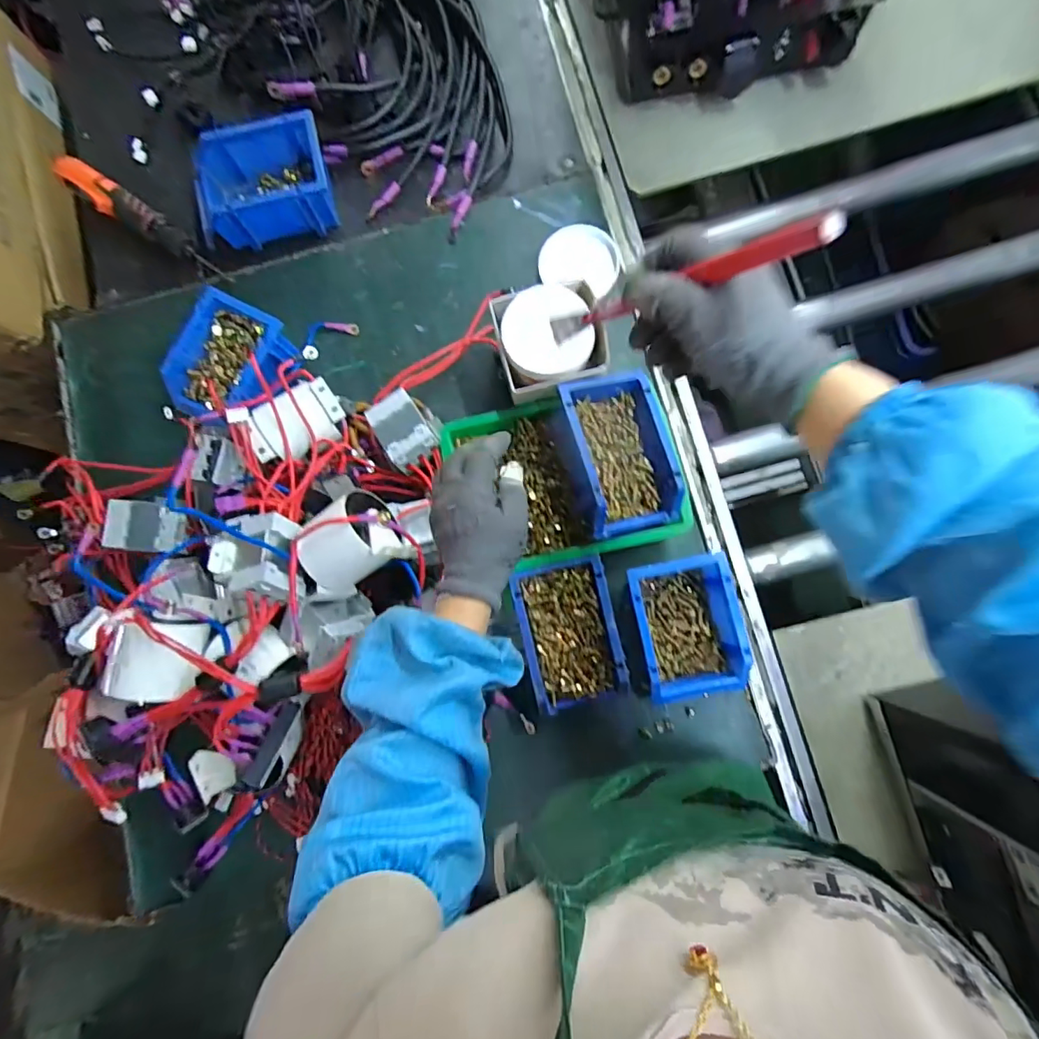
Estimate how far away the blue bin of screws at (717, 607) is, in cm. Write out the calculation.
Edge pixels: (676, 559), (705, 696)
Real span across the view ≈ 15.7 cm
Span in the image = √((705 - 676)² + (696 - 559)²) = 140 px
Focal length ≈ 510 px
Distance from the camera = focal length × real span / span in the image = 510 × 15.7 / 140 = 57.2 cm
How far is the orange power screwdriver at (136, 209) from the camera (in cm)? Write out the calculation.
Edge pixels: (55, 159), (220, 275)
Real span across the view ≈ 27.7 cm
Span in the image = √((220 - 55)² + (275 - 159)²) = 202 px
Distance from the camera = focal length × real span / span in the image = 510 × 27.7 / 202 = 69.9 cm
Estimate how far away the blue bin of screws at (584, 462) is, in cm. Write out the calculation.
Edge pixels: (594, 378), (647, 530)
Real span across the view ≈ 17.2 cm
Span in the image = √((647 - 594)² + (530 - 378)²) = 161 px
Distance from the camera = focal length × real span / span in the image = 510 × 17.2 / 161 = 54.5 cm
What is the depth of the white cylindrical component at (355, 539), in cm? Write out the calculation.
Edge pixels: (305, 573), (391, 516)
Real span across the view ≈ 10.7 cm
Span in the image = √((391 - 305)² + (573 - 516)²) = 103 px
Distance from the camera = focal length × real span / span in the image = 510 × 10.7 / 103 = 53.0 cm
